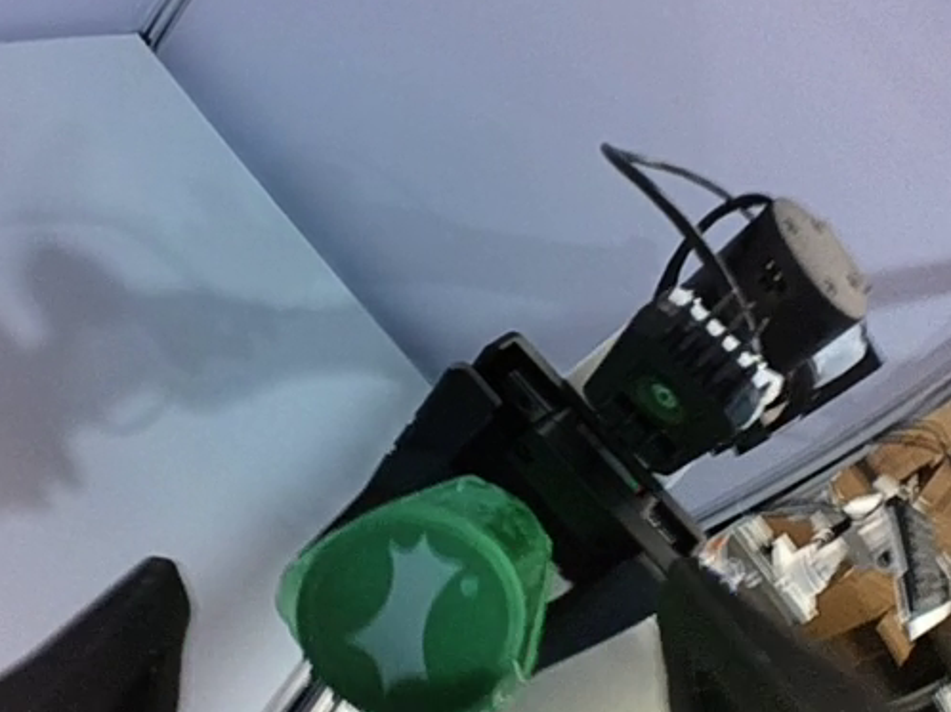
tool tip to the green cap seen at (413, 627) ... 0.9 in
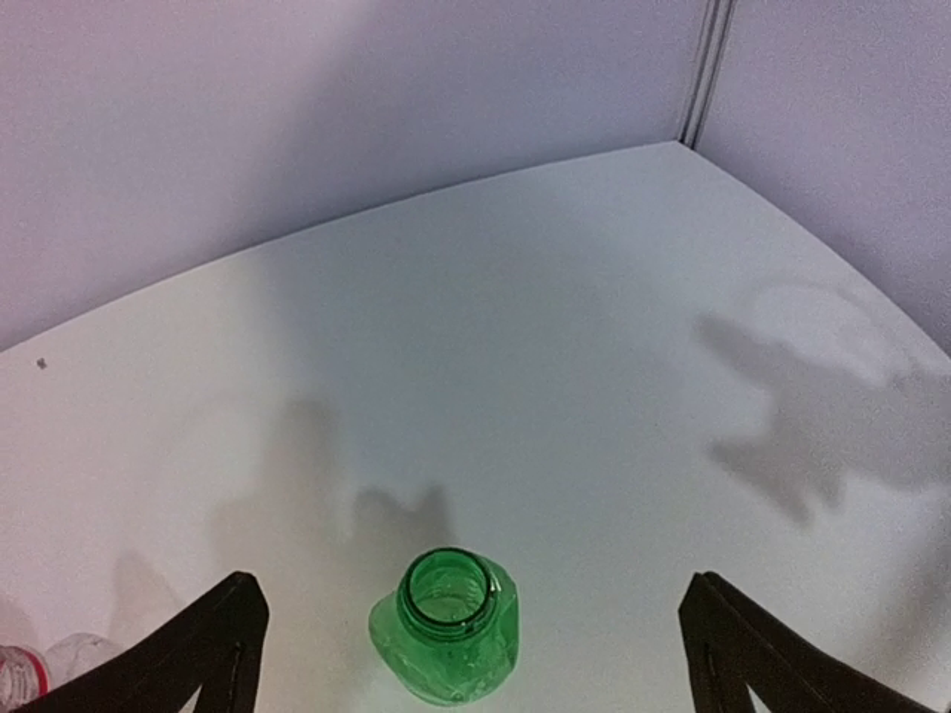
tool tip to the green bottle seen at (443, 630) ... 1.9 in
